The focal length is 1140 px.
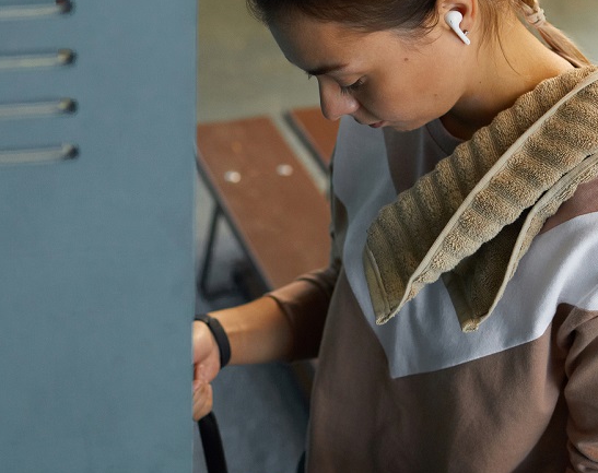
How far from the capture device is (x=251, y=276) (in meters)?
3.31

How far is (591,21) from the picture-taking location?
16.7 feet

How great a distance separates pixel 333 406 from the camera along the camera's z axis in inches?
52.0

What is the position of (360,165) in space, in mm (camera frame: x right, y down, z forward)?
(71, -83, 1322)

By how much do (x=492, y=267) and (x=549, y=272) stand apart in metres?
0.06

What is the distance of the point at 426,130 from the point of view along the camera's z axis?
120cm

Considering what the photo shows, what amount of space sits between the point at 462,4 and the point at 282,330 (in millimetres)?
516

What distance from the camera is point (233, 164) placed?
318 cm

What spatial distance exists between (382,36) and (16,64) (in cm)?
52

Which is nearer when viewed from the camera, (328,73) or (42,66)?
(42,66)

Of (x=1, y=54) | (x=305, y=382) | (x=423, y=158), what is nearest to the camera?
(x=1, y=54)

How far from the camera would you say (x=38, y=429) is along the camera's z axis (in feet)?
2.25

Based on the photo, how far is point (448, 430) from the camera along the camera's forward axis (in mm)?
1165

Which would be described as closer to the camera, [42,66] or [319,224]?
[42,66]

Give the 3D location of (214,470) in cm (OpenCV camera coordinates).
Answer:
(-9, 25, 123)

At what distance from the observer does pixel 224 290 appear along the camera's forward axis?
11.0ft

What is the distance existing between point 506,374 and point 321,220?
1.80 metres

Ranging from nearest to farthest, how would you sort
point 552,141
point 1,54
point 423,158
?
1. point 1,54
2. point 552,141
3. point 423,158

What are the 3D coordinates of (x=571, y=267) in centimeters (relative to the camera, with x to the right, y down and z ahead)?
(23, 3, 98)

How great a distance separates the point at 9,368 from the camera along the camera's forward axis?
66 centimetres

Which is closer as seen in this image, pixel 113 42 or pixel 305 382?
pixel 113 42

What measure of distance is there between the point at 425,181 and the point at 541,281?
15 centimetres

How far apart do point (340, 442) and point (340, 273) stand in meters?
0.20
